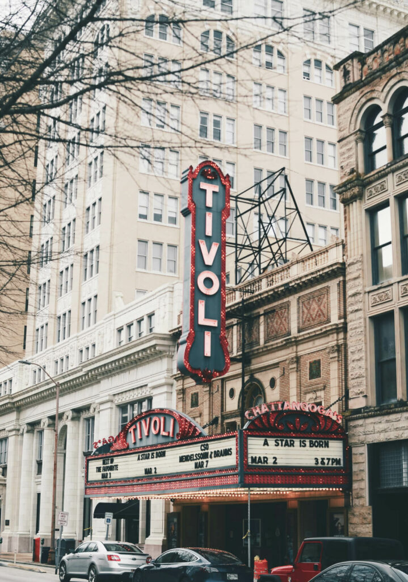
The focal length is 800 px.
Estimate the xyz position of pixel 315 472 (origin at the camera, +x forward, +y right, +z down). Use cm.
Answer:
(2744, 383, 623)

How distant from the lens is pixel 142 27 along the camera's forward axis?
9.01m

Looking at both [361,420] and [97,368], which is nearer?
[361,420]

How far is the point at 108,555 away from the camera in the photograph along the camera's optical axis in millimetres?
29266

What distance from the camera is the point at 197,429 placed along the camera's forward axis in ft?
100

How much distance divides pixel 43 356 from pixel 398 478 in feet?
133

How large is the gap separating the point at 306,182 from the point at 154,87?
182 ft

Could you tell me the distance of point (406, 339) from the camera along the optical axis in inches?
1049

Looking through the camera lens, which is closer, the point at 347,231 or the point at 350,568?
the point at 350,568

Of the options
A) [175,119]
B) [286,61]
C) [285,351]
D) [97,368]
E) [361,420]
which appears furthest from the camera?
[286,61]

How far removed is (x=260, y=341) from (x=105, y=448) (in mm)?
9071

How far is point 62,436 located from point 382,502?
1368 inches

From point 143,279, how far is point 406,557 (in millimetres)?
34560

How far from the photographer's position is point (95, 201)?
59219mm

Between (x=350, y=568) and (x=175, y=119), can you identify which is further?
(x=350, y=568)

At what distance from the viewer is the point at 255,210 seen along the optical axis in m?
59.1

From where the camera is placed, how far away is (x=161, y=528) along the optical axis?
39.7 m

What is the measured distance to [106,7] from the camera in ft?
28.6

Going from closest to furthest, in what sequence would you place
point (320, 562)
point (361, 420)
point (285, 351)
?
point (320, 562) → point (361, 420) → point (285, 351)

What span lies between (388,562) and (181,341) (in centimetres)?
1900

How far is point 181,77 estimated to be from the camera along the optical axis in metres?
8.36

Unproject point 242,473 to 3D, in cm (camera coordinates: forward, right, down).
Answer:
(2616, 127, 599)

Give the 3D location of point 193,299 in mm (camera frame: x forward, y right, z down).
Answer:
(32750, -420, 362)
